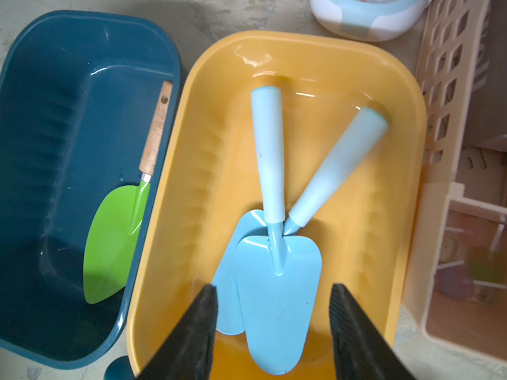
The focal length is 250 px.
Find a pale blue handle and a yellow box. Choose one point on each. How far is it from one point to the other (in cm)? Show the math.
Pale blue handle: pixel (367, 128), depth ≈ 19.0 cm
Yellow box: pixel (332, 76), depth ≈ 20.5 cm
Offset across the image ≈ 4.7 cm
Depth offset = 20.5 - 19.0 = 1.5 cm
Straight-line distance = √(offset across the image² + depth offset²) = √(4.7² + 1.5²) = 4.9 cm
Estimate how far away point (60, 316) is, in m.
0.215
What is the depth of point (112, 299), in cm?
23.1
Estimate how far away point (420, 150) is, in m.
0.150
